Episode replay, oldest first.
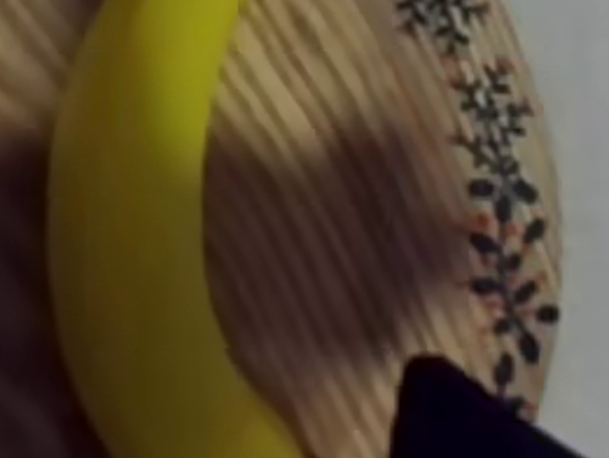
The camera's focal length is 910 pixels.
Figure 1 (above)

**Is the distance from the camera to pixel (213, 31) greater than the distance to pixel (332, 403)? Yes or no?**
No.

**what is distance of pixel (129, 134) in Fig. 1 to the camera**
Approx. 168mm.

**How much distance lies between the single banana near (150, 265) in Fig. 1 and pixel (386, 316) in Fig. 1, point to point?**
Approx. 68mm.

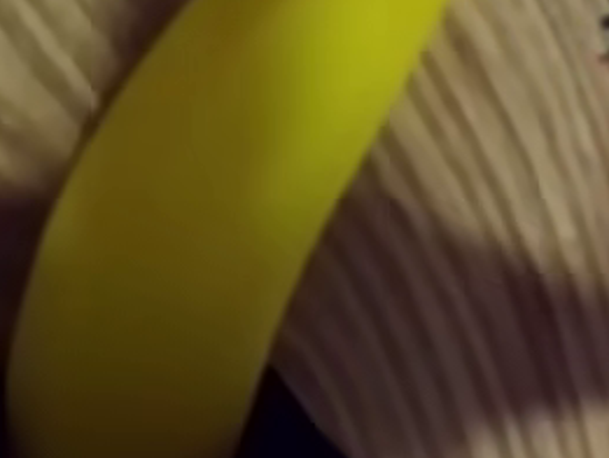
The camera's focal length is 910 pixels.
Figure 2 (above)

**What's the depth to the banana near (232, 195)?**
Approx. 100mm.

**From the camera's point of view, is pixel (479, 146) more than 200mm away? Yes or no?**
No.

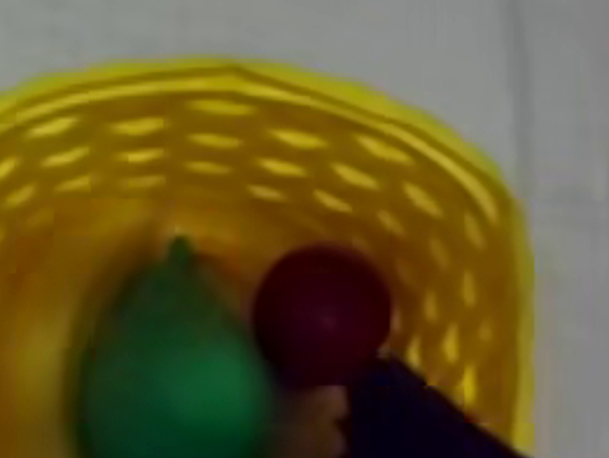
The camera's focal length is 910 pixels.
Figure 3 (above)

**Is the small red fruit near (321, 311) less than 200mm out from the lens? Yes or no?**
No.

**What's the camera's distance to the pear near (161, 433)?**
Approx. 268mm.

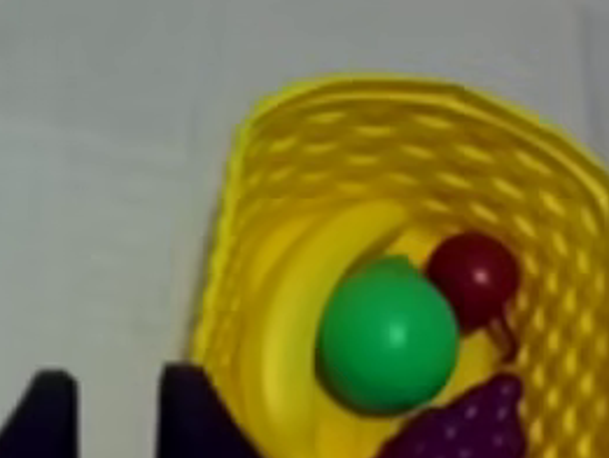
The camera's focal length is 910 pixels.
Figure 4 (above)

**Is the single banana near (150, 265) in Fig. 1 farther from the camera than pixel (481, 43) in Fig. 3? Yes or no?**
No.

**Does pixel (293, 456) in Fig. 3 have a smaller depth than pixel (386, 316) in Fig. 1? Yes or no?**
No.

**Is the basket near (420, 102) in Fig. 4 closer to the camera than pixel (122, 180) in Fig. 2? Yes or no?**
No.

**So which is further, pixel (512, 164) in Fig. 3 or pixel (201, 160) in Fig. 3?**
Pixel (512, 164) in Fig. 3.

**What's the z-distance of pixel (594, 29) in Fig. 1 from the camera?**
Approx. 229mm.

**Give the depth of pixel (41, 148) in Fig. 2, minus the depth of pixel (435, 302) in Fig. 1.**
-96mm.

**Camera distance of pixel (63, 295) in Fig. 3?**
Approx. 300mm.

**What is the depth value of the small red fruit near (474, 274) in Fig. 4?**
Approx. 413mm.

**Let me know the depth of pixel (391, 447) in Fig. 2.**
Approx. 146mm.

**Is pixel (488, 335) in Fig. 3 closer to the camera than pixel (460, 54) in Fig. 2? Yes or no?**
No.

